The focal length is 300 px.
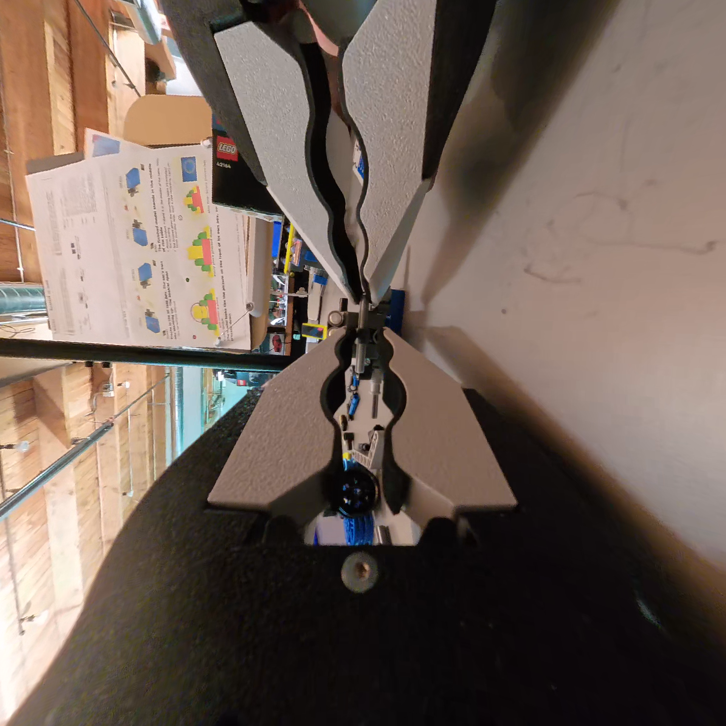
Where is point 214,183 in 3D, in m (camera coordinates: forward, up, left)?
(0.319, 0.188, 0.155)

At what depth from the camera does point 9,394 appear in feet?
10.645

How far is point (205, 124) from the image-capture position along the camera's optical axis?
41.4cm

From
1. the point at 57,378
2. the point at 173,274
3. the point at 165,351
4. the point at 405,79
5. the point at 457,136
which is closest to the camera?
the point at 405,79

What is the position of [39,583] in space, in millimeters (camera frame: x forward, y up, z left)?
(3881, -2811, 4116)

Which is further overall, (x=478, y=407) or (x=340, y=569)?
(x=478, y=407)

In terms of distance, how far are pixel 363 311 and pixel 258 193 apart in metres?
0.268

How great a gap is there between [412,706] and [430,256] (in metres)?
0.152

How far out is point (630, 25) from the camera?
0.226ft

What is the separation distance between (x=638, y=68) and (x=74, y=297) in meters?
0.726

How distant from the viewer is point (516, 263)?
98 mm

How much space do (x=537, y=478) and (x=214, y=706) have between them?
0.223ft

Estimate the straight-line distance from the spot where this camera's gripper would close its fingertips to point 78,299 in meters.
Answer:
0.623

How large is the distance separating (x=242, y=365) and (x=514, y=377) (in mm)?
844

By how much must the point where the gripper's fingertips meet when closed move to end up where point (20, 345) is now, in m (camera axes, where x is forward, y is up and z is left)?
(0.566, 0.027, 0.809)

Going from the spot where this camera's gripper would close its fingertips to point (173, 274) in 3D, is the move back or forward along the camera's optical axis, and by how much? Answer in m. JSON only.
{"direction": "forward", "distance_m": 0.311}

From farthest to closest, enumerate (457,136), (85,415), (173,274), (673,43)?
(85,415) → (173,274) → (457,136) → (673,43)

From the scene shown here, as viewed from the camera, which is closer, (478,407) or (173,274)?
(478,407)

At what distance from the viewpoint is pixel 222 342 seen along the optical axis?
46.7cm

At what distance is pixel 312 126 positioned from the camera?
3.85 inches

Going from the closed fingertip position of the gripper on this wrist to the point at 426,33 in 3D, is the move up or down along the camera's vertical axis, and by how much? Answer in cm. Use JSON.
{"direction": "up", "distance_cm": 6.9}

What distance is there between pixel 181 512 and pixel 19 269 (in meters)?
4.997

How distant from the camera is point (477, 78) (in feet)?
0.403

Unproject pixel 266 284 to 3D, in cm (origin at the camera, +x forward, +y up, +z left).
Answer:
(44.2, 11.4, 14.1)

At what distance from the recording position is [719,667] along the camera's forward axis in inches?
2.00

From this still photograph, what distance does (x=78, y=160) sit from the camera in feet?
1.545

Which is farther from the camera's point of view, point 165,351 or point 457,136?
point 165,351
